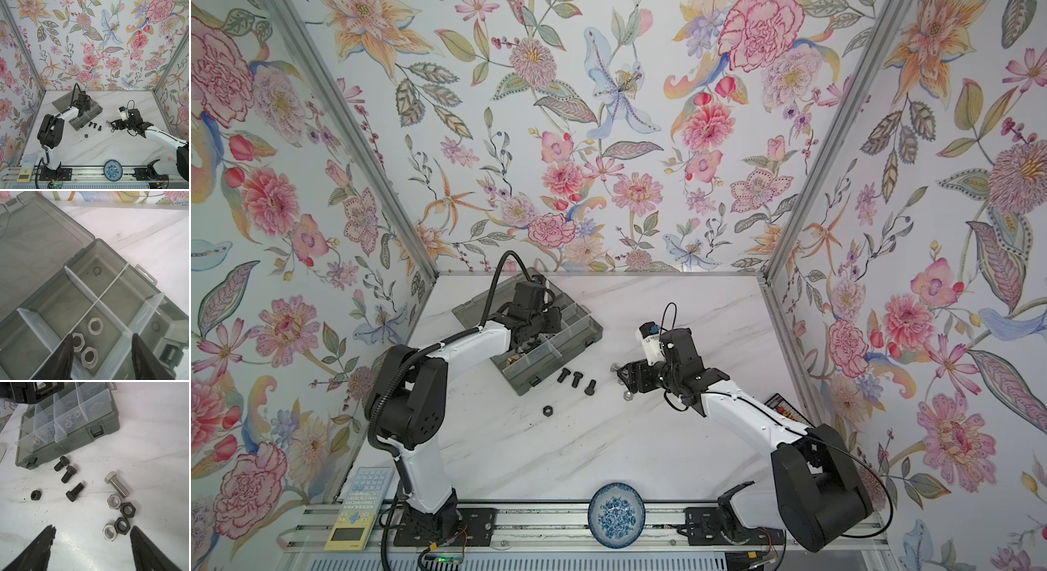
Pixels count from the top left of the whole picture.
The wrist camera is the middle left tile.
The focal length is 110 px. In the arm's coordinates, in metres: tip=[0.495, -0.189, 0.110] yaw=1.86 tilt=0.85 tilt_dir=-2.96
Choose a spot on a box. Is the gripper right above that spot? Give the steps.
Box: pixel (185, 326)
Where the gripper would land: (95, 334)
Gap right in the picture ≈ 0.134 m
Gap up in the picture ≈ 0.008 m
Picture right, in the arm's axes = (cos(yaw), sin(yaw)) = (cos(1.86), sin(1.86)) = (-0.285, 0.958)
Picture up, in the arm's axes = (-sin(yaw), cos(yaw)) = (-0.958, -0.285)
Move = gap right × picture right + gap up × picture up = 0.134 × (-0.285, 0.958) + 0.008 × (-0.958, -0.285) = (-0.046, 0.126) m
Target = tip + move = (0.495, -0.189) + (-0.046, 0.126) = (0.449, -0.063) m
Distance to move = √((-0.046)² + 0.126²) = 0.134 m
Lined up (within 0.02 m)? 0.134 ≥ 0.02, so no
